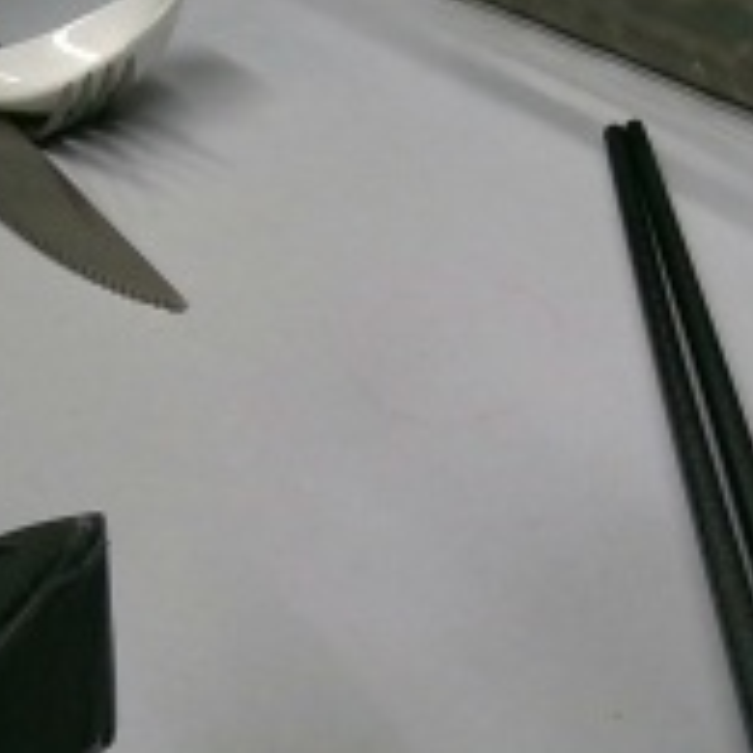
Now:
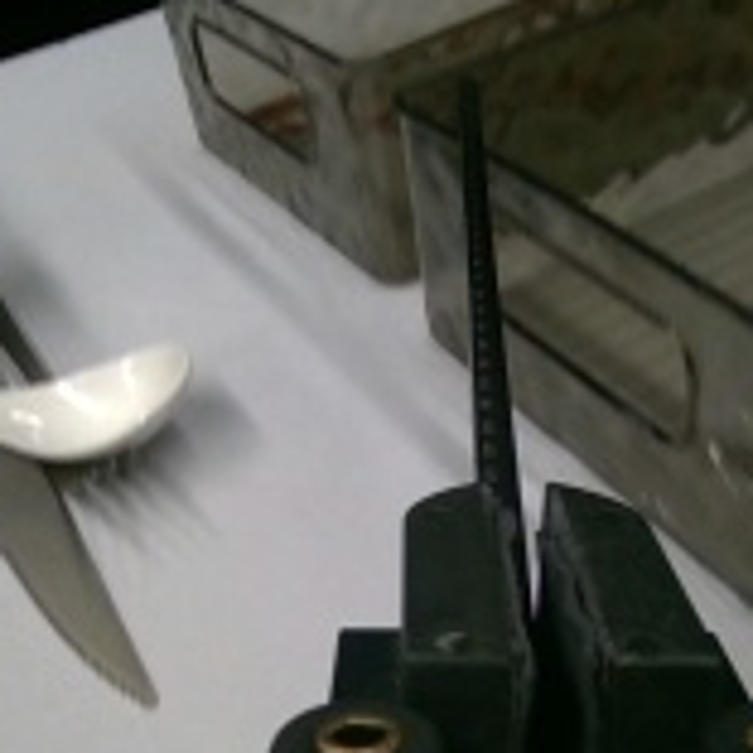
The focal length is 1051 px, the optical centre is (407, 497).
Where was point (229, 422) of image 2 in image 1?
[223, 77]
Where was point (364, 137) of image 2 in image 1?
out of view
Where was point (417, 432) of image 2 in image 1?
[441, 63]
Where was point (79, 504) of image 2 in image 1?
[62, 157]
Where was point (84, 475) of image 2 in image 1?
[64, 136]
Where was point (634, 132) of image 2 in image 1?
out of view
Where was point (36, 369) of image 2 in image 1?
out of view
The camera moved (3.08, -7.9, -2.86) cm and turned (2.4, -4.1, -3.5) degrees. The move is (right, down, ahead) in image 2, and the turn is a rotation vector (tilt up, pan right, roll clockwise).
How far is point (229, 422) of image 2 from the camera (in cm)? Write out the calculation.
Match in image 1: (223, 77)
Lens distortion: small
Corrected for the turn = (223, 77) rotated by (-2.4, 4.1, 3.5) degrees = (326, 123)
Disparity in y = 123 − 422 = -299 px
Pixels from centre = 123 − 497 = -374 px
Depth = (focal length × move down − pixels from centre × move ahead) ÷ disparity = (1051 × (-7.9) − (-374) × (-2.86)) ÷ (-299) = (-8302.9 − 1069.64) ÷ (-299) = -9372.54 ÷ (-299) = 31.3 cm
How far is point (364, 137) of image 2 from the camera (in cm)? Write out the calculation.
Match in image 1: out of view, so can't triangulate
Depth ≈ 30.9 cm
